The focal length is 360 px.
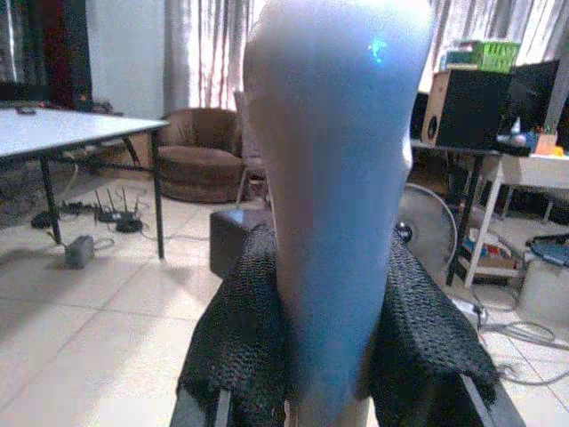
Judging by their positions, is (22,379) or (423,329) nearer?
(423,329)

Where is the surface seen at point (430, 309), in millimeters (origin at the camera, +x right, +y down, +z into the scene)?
(25, 17, 63)

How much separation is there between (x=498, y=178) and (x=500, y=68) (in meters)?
0.417

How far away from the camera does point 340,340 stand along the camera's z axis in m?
0.061

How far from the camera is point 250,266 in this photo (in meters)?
0.070

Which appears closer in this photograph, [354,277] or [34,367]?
[354,277]

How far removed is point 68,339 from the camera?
1.120 m

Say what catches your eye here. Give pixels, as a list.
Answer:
- broom grip (333,205)

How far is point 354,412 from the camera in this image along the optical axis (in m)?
0.070

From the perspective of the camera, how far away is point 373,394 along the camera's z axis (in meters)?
0.070

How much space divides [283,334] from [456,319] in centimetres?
3.0

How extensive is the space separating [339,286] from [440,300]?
0.069ft

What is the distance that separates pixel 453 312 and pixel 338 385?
0.080 ft

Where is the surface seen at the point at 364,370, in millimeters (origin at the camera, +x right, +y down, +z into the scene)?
(14, 29, 67)

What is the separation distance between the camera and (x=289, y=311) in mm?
62

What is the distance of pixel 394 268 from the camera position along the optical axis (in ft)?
0.230

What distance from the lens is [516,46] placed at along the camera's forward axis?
1.321 meters
